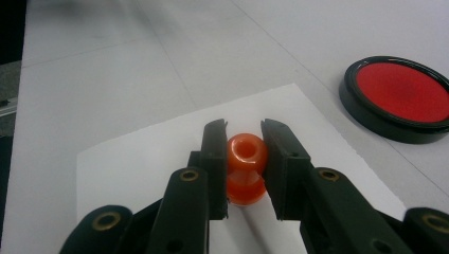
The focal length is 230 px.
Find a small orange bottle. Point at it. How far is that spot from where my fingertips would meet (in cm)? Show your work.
Where the fingertips would meet: at (242, 144), depth: about 11.2 cm
Small orange bottle: at (247, 147), depth: about 9.4 cm
Forward = object depth - fingertip depth = 9.4 - 11.2 = -1.8 cm
Right of the fingertips: about 0.1 cm
Down from the fingertips: about 0.0 cm
Straight-line distance = sqrt(forward^2 + right^2 + down^2) = sqrt((-1.8)^2 + 0.1^2 + 0.0^2) = 1.8 cm
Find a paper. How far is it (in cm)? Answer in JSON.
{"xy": [126, 166], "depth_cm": 12.6}
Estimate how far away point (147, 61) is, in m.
0.18
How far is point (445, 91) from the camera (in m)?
0.14
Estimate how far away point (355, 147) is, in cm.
13.3
